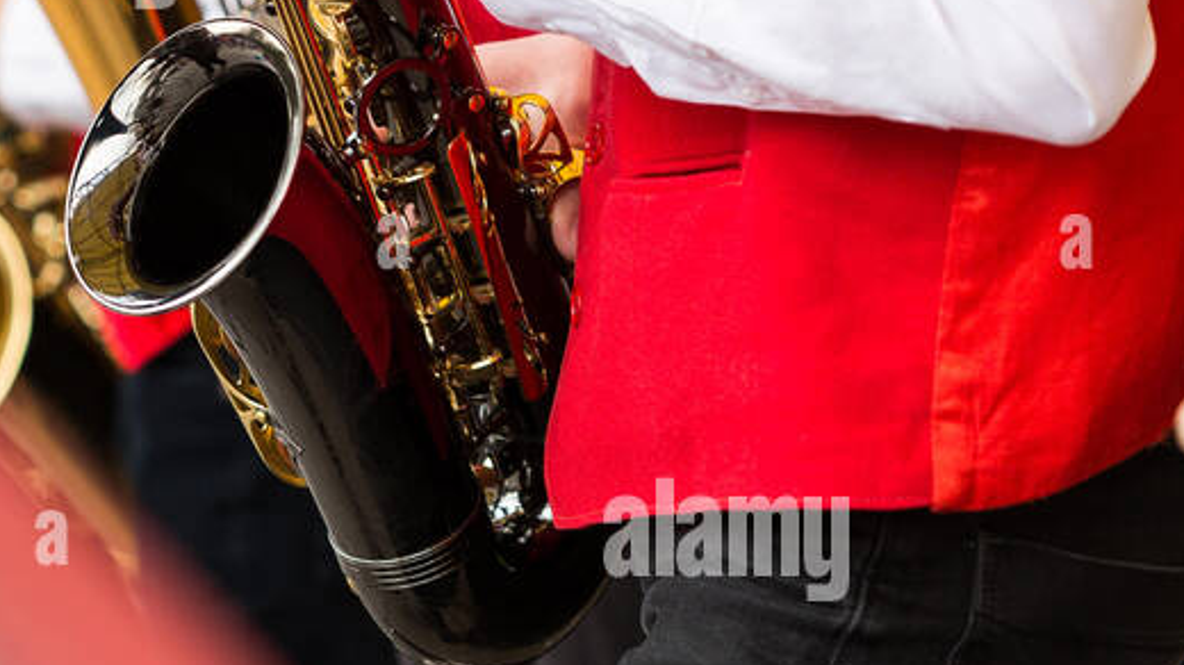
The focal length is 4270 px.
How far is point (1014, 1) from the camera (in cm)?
135.5
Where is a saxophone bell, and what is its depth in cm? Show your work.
Position in the image: (317, 345)
Edges: (133, 71), (529, 659)
Span in pixels = √((529 - 133)² + (659 - 71)²) = 709 px
True span ≈ 28.1 cm
Distance = focal length × true span / span in pixels = 4270 × 28.1 / 709 = 169.2 cm
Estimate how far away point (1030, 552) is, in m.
1.445
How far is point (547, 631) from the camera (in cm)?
168.7
